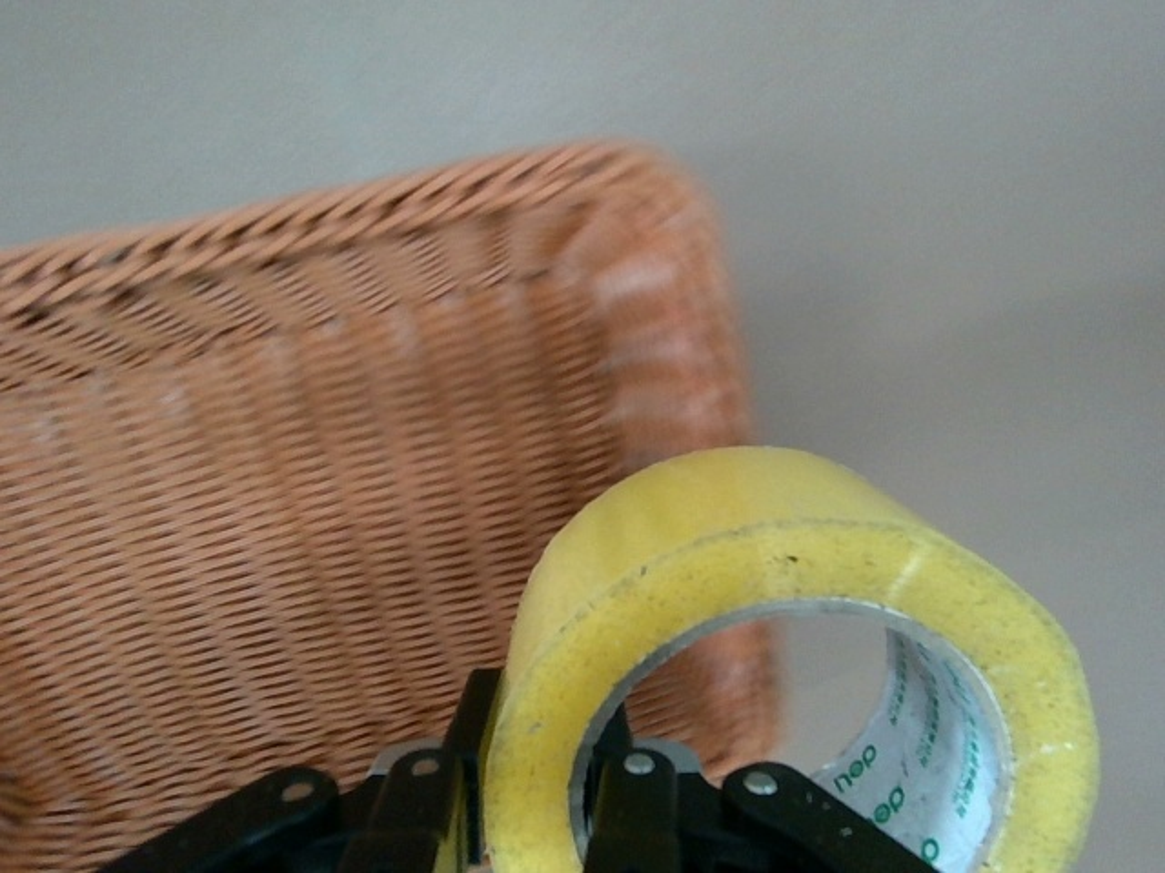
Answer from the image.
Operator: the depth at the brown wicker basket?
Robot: around 27.3 centimetres
